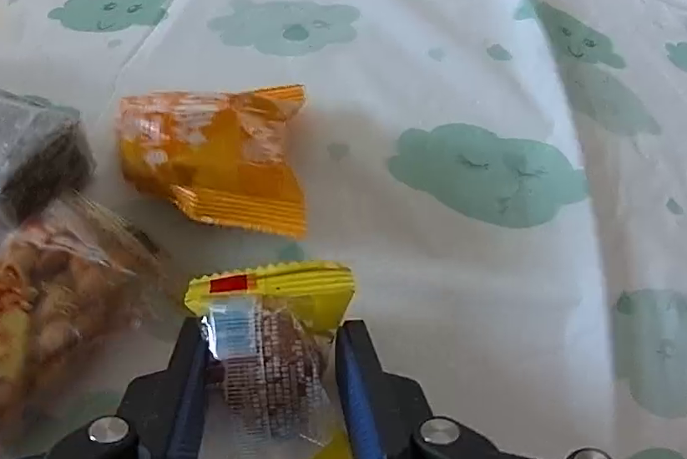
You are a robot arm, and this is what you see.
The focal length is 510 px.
| the orange-brown snack packet at [199, 151] measured width | 0.04 m |
